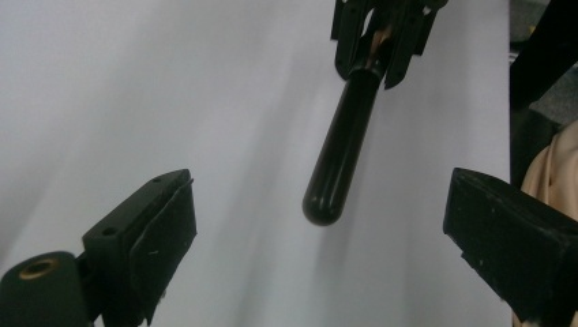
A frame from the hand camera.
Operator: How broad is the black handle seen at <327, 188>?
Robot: 0.016 meters.
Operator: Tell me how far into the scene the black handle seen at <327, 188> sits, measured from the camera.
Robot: 0.120 meters.
